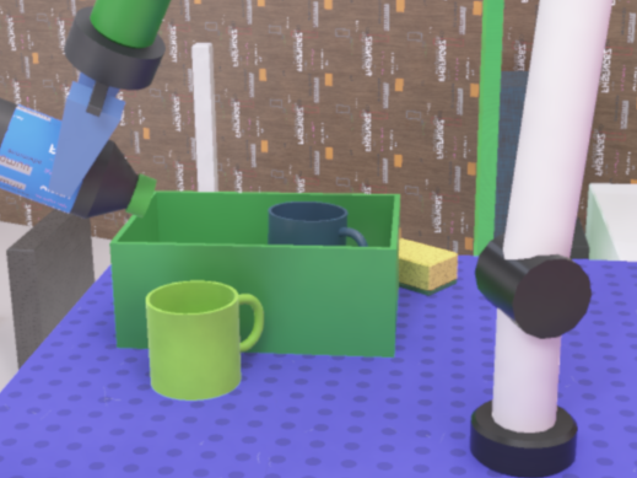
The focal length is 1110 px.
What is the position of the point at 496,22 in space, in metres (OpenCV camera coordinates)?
(0.365, -0.444, 2.300)

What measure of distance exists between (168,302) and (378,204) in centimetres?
31.4

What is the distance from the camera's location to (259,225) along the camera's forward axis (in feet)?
4.396

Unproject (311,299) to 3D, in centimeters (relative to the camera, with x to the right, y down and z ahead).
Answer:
(-0.8, 6.3, 115.5)

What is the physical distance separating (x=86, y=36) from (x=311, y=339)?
0.537m

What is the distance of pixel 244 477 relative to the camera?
3.081 ft

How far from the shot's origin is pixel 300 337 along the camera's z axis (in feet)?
3.838

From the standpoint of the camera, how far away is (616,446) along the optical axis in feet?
3.248

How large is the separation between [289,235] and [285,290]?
0.252ft

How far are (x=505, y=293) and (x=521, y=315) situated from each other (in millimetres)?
22

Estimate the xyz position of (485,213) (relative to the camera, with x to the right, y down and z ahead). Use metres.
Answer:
(0.362, -0.056, 2.431)

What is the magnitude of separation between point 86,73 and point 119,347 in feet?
1.738

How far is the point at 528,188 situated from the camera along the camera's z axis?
0.884m

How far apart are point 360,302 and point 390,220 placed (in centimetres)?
19.8

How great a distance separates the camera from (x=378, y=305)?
115.1cm

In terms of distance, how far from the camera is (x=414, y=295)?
1.336 meters

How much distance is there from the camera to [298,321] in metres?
1.164

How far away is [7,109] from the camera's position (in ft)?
2.493
